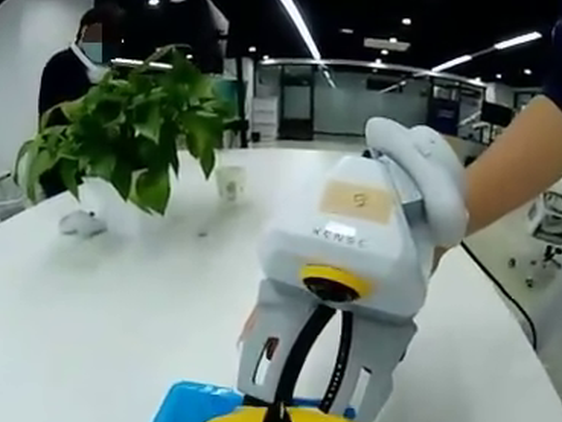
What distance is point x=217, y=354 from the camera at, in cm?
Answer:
28.4
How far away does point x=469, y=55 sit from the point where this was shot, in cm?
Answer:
447.7
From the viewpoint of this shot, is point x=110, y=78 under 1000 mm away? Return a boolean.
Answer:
True
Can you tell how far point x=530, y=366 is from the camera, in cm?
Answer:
23.7
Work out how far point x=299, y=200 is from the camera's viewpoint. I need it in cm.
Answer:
11.8
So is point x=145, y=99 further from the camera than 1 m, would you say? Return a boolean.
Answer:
False
